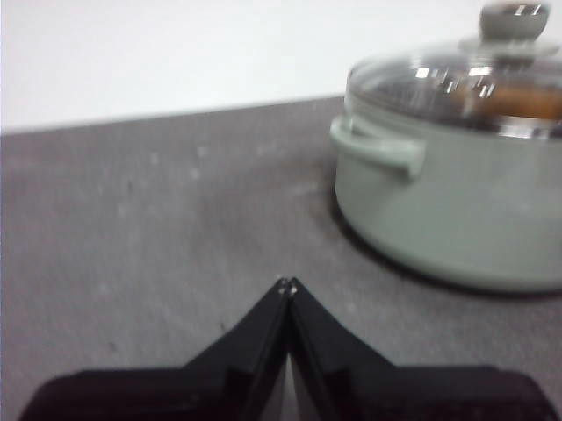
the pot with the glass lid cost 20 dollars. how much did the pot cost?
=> it cost 20 dollars.
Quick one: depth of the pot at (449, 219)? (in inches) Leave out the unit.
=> 10.2
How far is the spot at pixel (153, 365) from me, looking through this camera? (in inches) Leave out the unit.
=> 10.0
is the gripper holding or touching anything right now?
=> no, the gripper looks empty and isn't touching anything.
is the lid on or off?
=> the lid is on.
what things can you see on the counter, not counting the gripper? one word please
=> pot
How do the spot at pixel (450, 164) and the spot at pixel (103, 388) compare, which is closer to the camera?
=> spot at pixel (103, 388)
